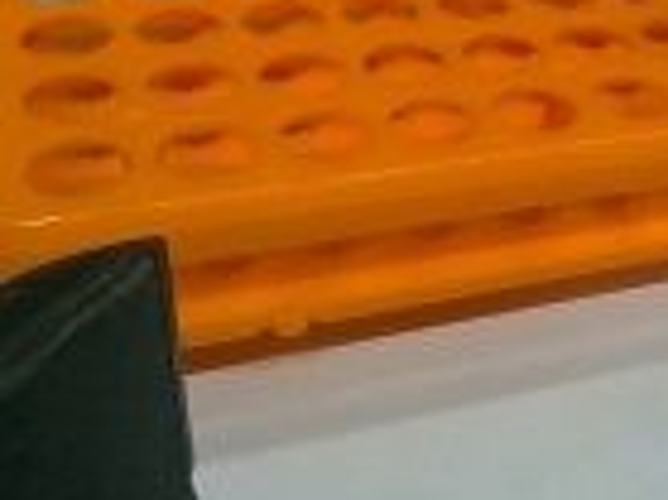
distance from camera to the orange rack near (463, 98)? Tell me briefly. Measured from the camera, the orange rack near (463, 98) is 0.224 metres away.
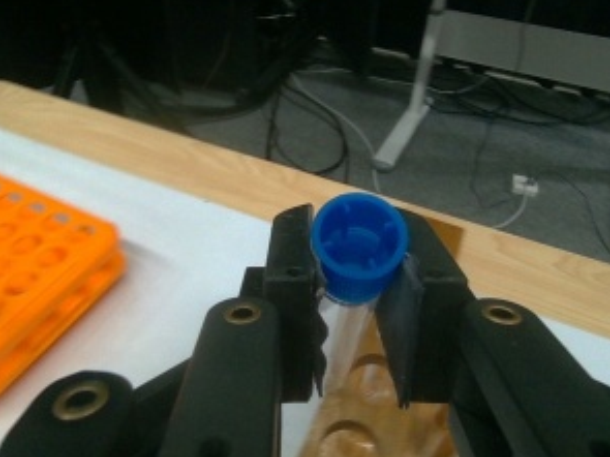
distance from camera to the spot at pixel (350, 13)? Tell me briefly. Measured from the camera, the spot at pixel (350, 13) is 1.649 metres away.
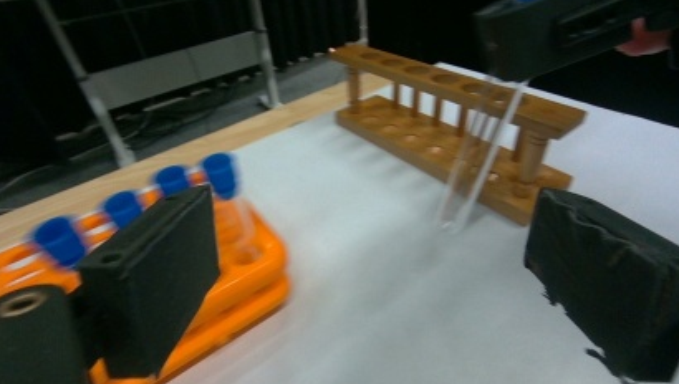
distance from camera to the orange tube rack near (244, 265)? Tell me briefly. Measured from the camera, the orange tube rack near (244, 265) is 0.204 metres away.
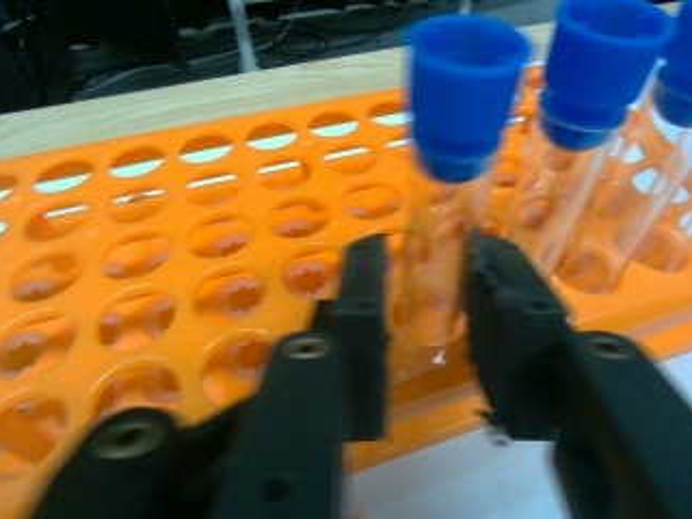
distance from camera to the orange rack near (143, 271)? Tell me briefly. Measured from the camera, the orange rack near (143, 271) is 0.136 metres away.
